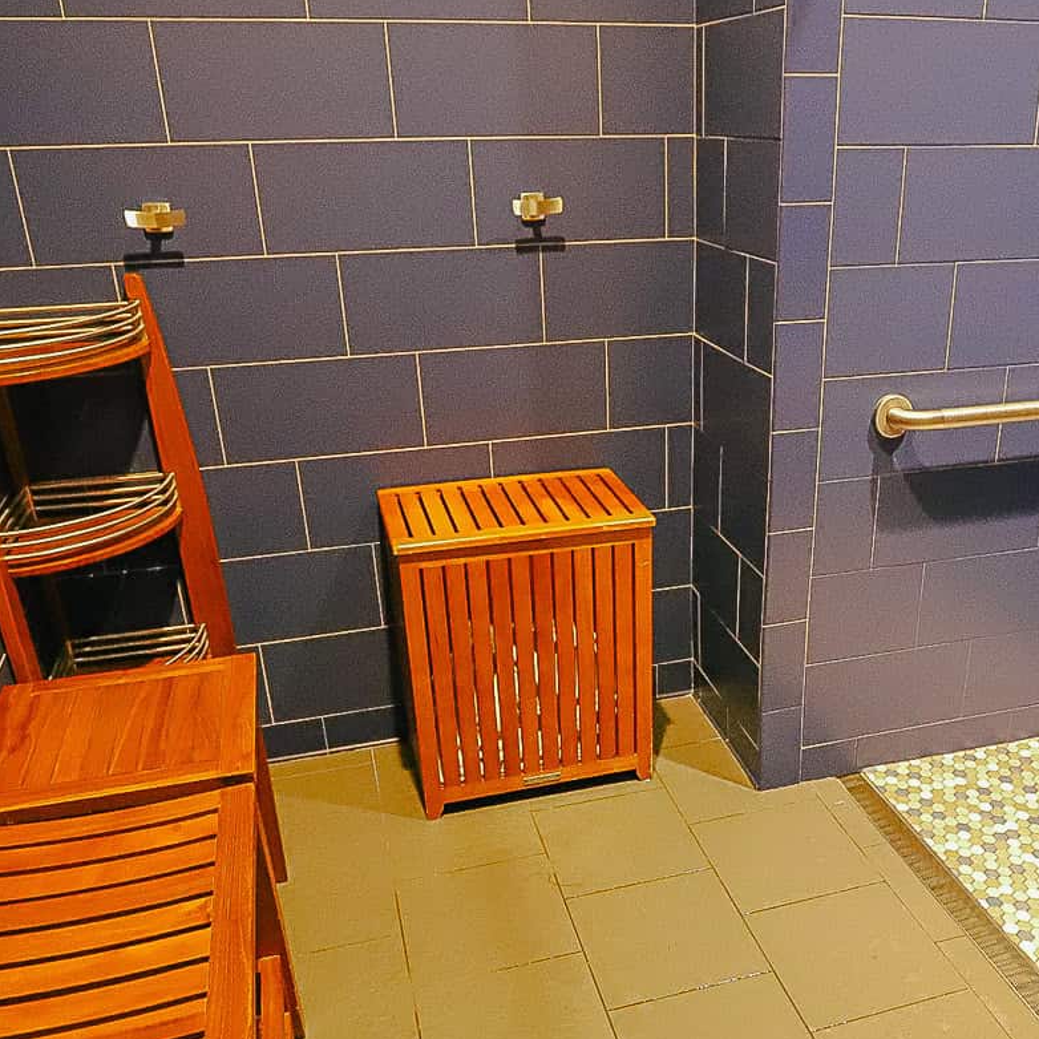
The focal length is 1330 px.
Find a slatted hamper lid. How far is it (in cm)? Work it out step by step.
Position in the image: (512, 513)
Endpoints: (383, 522), (643, 505)
Size in the image = sqrt((643 - 383)^2 + (522 - 505)^2) = 261 px
Real size: about 46.6 cm
Distance from the camera = focal length * real size / size in the image = 1330 * 46.6 / 261 = 237.5 cm
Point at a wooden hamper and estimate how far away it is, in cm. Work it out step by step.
Position in the image: (524, 630)
Endpoints: (521, 477), (529, 785)
Size in the image = sqrt((529 - 521)^2 + (785 - 477)^2) = 308 px
Real size: about 55.5 cm
Distance from the camera = focal length * real size / size in the image = 1330 * 55.5 / 308 = 239.7 cm
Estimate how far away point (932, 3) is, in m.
2.042
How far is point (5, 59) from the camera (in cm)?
204.6
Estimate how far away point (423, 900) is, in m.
2.269
